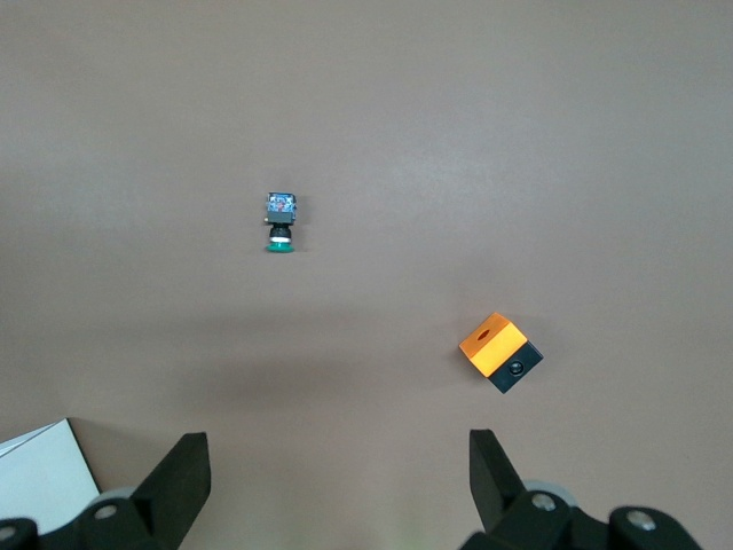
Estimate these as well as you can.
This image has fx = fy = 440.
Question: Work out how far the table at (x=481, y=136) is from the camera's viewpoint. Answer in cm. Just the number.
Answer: 60.8

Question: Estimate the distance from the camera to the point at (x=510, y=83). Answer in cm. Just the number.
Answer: 59.9

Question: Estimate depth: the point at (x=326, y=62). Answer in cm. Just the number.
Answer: 59.9

